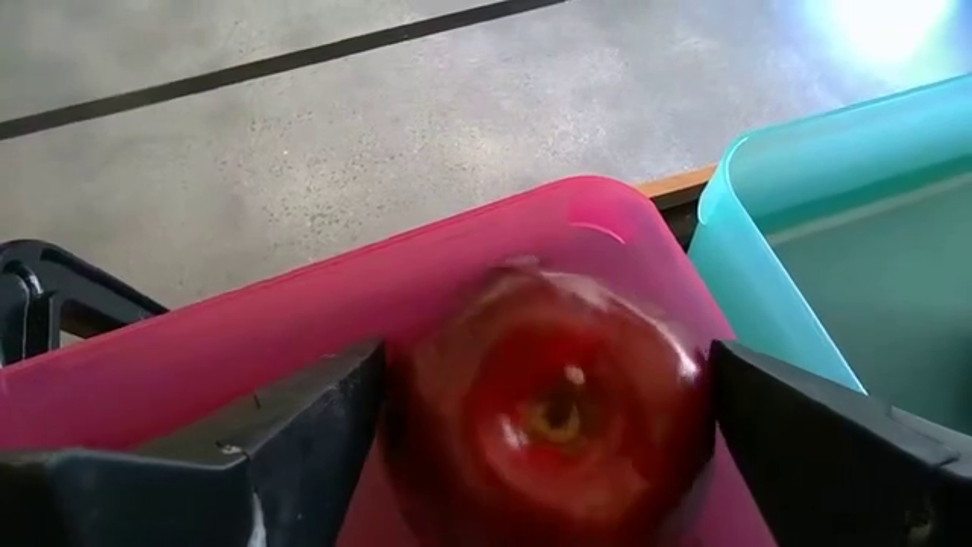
the teal basket near <831, 257> along-axis offset from the fingertips:
8.8 centimetres
delta to the dark red apple near <549, 433> (gripper frame):
0.0 centimetres to the right, 0.1 centimetres down and 2.3 centimetres back
the teal basket near <831, 257> left/right from fingers:
12.4 centimetres to the right
